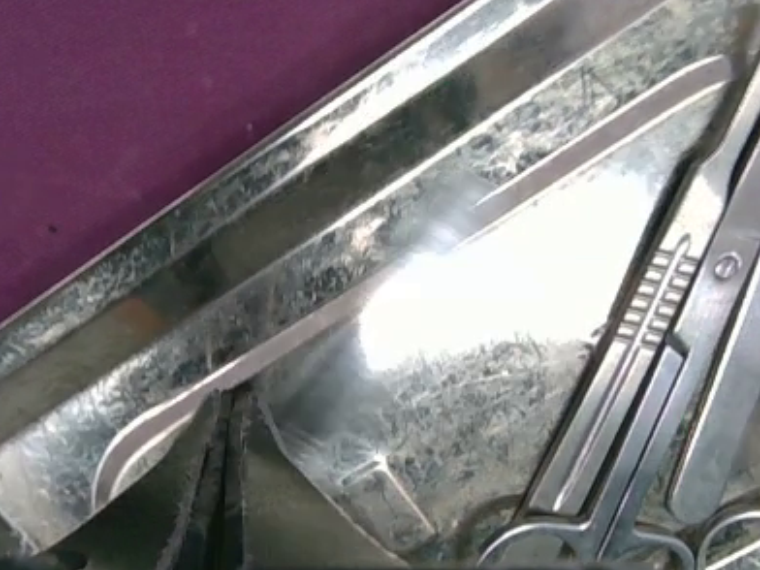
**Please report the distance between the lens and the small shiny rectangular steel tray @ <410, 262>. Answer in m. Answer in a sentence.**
Relative to the camera, the small shiny rectangular steel tray @ <410, 262> sits at a depth of 0.142 m.

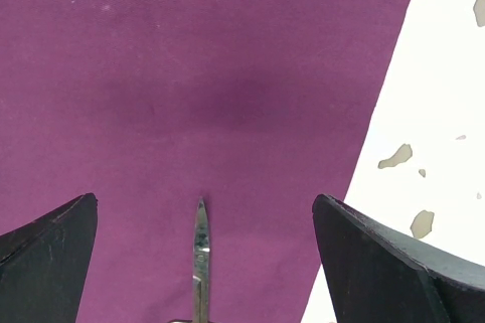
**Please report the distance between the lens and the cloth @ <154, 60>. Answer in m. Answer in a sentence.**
Relative to the camera, the cloth @ <154, 60> sits at a depth of 0.198 m.

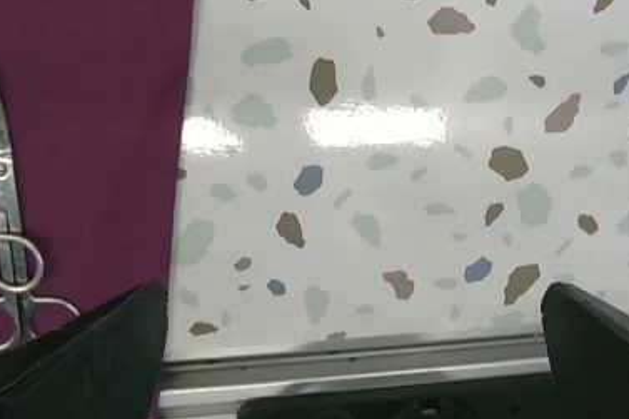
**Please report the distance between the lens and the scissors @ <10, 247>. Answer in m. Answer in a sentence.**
Relative to the camera, the scissors @ <10, 247> sits at a depth of 0.288 m.

